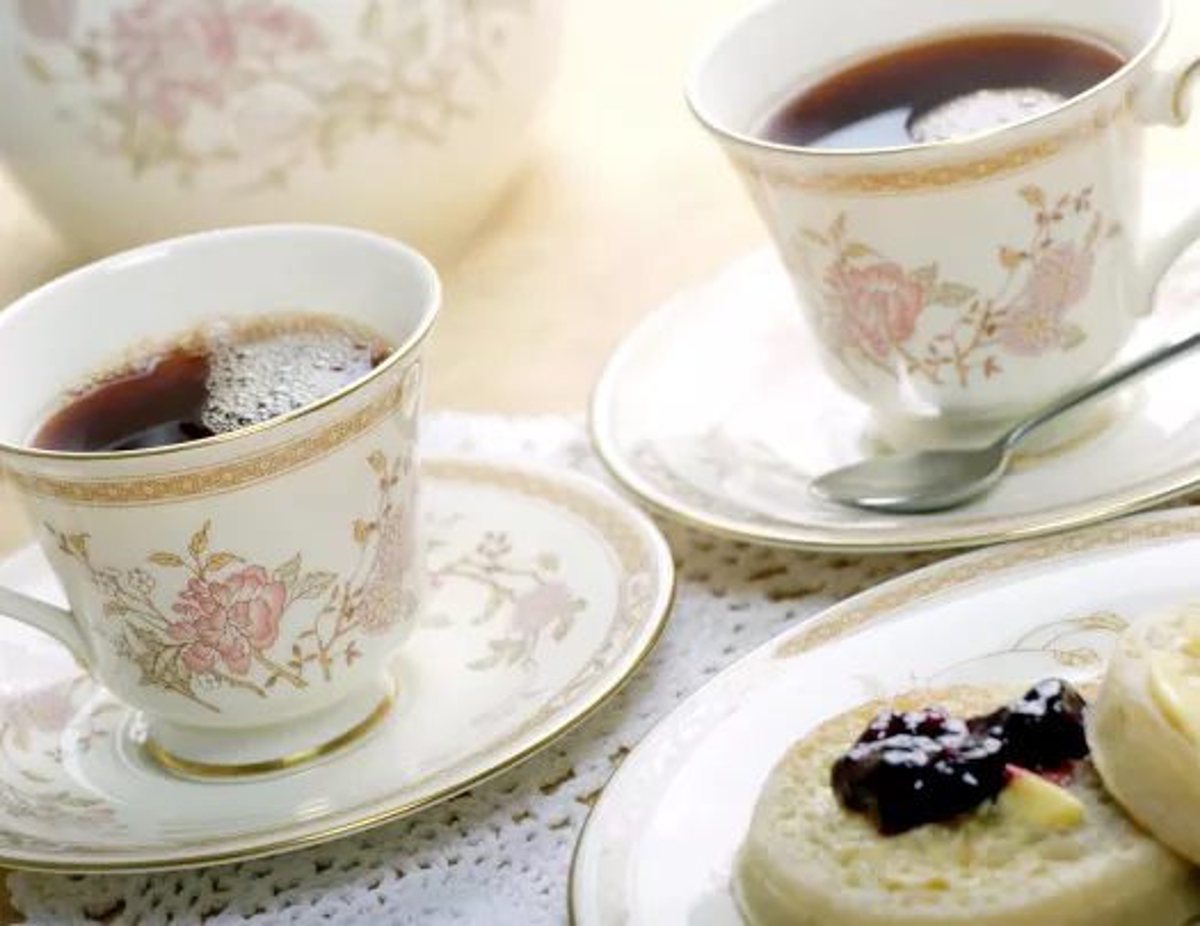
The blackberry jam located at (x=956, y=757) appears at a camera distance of 22in.
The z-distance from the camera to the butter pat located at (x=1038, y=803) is 22in.
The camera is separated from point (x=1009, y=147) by 27in.
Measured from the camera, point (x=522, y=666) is 27in away.
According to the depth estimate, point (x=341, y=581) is 26in from the camera.
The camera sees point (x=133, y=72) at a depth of 32in.
